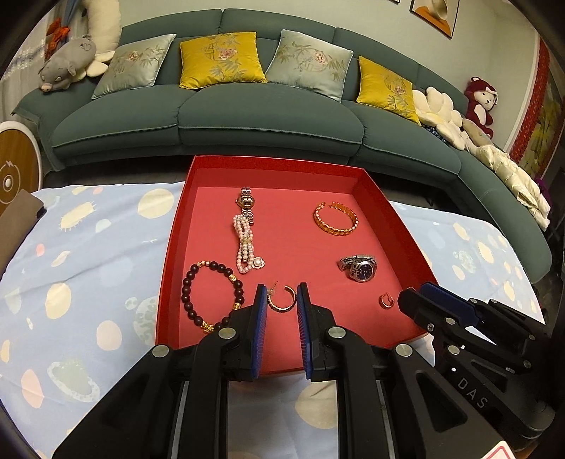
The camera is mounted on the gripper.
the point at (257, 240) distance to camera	0.23 m
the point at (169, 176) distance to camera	0.90 m
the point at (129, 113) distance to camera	0.56 m
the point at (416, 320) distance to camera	0.11 m
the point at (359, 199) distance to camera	0.31 m
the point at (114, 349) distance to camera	0.12 m
